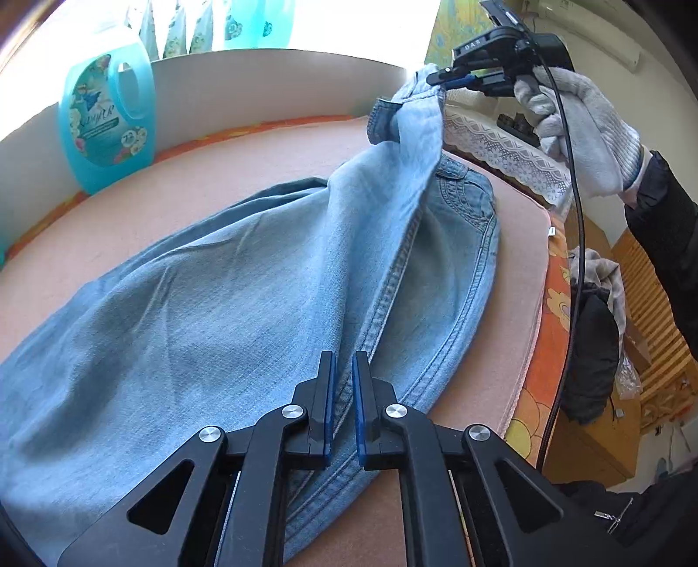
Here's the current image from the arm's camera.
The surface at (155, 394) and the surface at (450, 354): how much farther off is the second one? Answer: 4 cm, approximately.
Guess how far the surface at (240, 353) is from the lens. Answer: Around 13 cm.
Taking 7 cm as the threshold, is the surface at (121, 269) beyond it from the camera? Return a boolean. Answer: true
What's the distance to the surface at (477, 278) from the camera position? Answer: 19 cm.
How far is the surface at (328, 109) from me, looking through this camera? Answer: Roughly 56 cm from the viewpoint.
